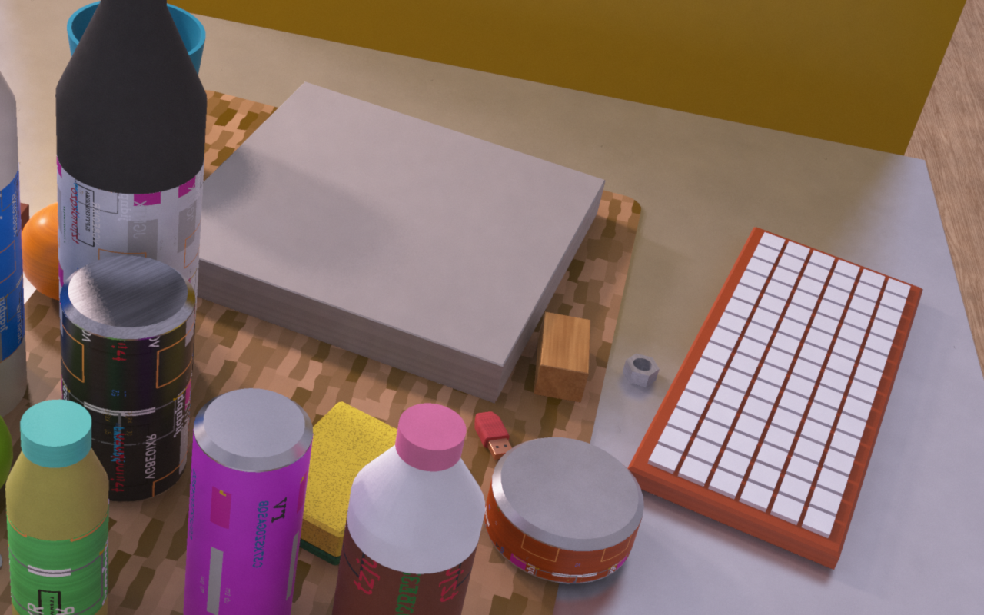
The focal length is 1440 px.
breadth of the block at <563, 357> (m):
0.03
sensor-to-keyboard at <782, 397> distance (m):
0.91
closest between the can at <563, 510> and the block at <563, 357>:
can
